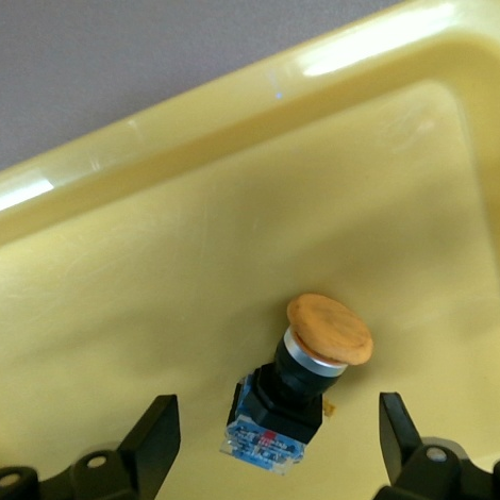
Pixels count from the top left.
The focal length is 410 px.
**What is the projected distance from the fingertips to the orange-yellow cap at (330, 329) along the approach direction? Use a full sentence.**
Looking down the gripper's axis, the fingertips are behind the orange-yellow cap at (330, 329) by 0.008 m.

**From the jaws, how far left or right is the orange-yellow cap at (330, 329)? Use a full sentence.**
To line the gripper up with the orange-yellow cap at (330, 329), it needs to move 0.021 m to the right.

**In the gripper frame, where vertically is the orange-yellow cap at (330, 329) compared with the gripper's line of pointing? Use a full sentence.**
The TCP, moving up or down in the tool frame to center on the orange-yellow cap at (330, 329), needs to go 0.030 m up.

